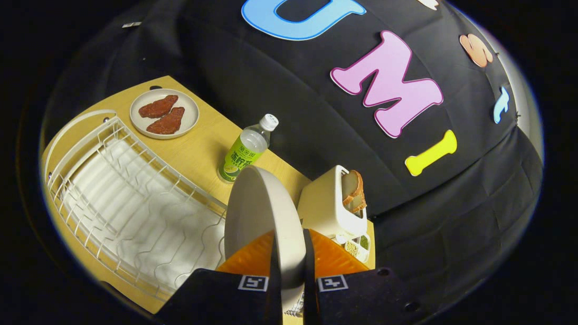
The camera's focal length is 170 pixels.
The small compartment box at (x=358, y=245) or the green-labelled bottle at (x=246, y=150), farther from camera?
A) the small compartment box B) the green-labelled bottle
A) the small compartment box
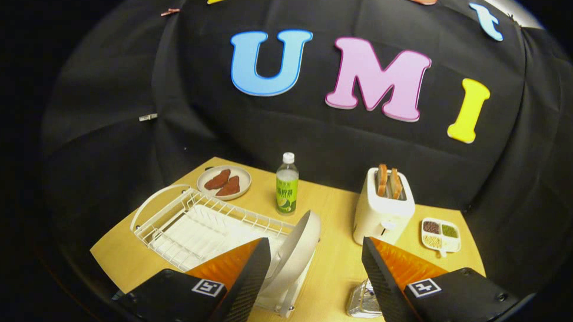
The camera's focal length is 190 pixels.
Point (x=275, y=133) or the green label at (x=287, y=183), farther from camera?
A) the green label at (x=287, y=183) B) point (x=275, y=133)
B) point (x=275, y=133)
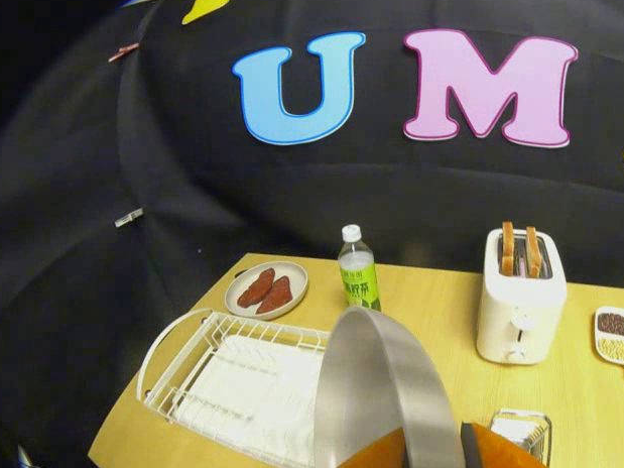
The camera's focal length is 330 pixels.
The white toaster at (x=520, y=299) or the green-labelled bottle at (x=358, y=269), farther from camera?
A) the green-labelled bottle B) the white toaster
A) the green-labelled bottle
